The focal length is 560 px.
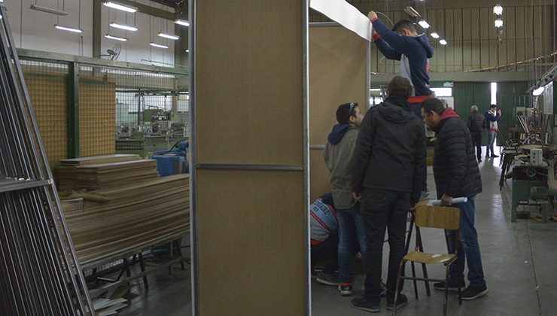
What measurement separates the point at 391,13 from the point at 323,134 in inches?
898

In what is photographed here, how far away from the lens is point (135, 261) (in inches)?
227

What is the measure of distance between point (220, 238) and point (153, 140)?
6.25 metres

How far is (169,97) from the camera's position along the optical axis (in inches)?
412

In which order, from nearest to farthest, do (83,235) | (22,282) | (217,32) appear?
(22,282)
(217,32)
(83,235)

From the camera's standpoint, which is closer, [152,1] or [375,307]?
[375,307]

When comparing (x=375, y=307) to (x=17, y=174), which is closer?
(x=17, y=174)

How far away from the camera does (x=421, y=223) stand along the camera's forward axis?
15.0ft

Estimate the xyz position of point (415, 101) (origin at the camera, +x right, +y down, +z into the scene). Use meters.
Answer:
(1.37, -0.56, 5.55)

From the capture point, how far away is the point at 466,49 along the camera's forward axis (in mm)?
26438

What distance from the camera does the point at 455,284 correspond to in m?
4.97

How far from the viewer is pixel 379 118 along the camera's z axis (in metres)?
4.24

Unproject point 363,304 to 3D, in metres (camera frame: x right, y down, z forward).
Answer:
(0.68, 1.18, 4.48)

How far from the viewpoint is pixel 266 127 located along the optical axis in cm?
340

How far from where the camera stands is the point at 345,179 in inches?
181

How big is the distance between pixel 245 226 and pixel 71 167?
176cm

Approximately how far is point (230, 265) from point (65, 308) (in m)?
1.02

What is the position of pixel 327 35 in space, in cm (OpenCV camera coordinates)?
(50, -127, 577)

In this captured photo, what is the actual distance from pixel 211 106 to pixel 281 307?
1.33 metres

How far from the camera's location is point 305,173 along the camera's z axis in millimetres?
3330

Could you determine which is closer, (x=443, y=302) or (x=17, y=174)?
(x=17, y=174)

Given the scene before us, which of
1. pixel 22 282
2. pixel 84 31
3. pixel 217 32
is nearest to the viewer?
pixel 22 282

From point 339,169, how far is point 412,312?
1.29 meters
